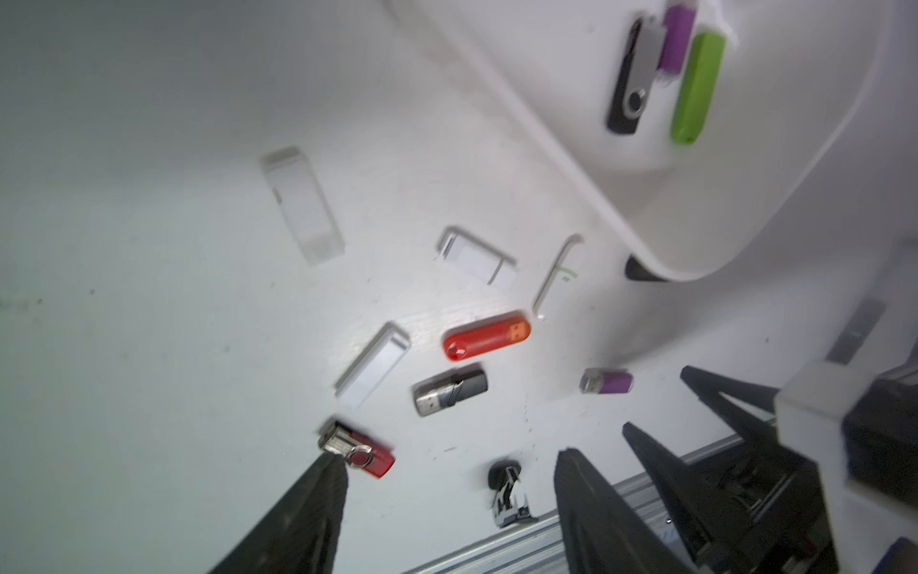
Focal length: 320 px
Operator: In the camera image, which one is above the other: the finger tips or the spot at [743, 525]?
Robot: In the camera image, the finger tips are above the spot at [743, 525].
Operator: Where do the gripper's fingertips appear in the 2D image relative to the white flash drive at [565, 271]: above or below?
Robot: The gripper's fingertips appear below the white flash drive at [565, 271] in the 2D image.
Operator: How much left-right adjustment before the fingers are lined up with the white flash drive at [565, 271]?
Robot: From here, 7.7 centimetres right.
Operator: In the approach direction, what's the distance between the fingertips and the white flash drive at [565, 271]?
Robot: 14.3 centimetres from the fingertips.
